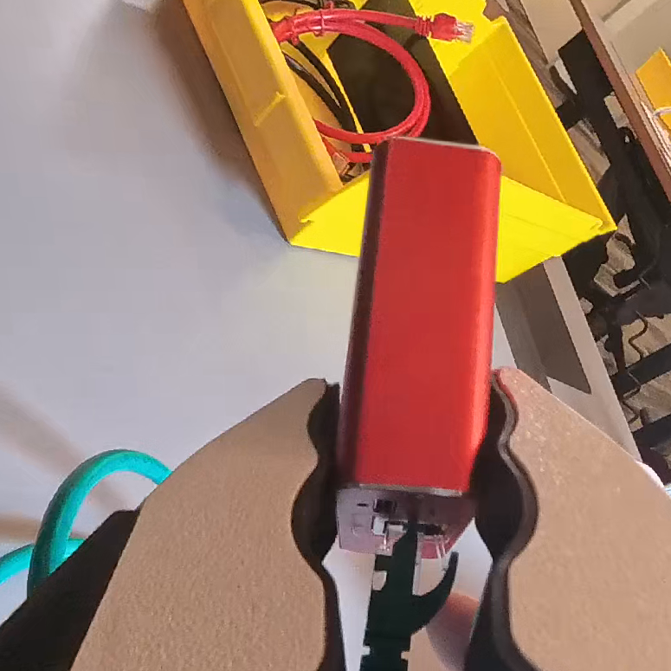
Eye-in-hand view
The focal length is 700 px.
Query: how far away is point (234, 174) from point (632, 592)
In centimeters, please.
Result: About 36 cm
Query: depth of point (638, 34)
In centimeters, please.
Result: About 505 cm
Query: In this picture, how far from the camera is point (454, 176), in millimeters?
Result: About 121 mm
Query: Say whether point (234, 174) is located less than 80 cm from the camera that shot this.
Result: Yes
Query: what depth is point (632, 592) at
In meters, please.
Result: About 0.07 m
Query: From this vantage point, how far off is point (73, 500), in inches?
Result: About 7 in
